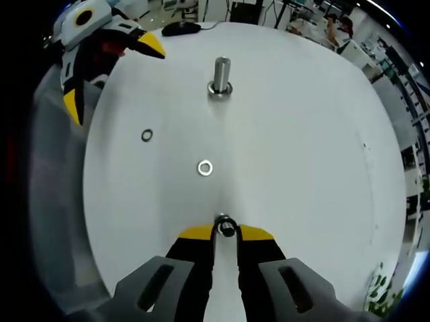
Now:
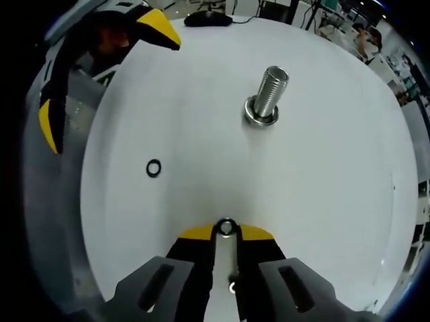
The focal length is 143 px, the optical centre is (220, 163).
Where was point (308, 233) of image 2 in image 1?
[273, 173]
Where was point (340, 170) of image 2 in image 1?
[295, 125]
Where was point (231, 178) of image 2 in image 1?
[202, 134]
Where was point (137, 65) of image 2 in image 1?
[127, 69]
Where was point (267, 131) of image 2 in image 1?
[227, 101]
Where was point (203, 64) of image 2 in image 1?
[179, 64]
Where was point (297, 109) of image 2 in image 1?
[250, 86]
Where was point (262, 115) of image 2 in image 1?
[220, 90]
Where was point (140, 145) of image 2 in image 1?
[136, 123]
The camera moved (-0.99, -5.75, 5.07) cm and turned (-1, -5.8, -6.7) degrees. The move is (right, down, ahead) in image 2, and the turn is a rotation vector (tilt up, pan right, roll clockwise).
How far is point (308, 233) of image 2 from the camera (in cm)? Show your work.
In image 1: (273, 173)
Lens distortion: too large to triangulate
Depth ≈ 11.9 cm
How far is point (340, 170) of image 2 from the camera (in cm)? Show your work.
In image 1: (295, 125)
Lens distortion: too large to triangulate
Depth ≈ 13.4 cm
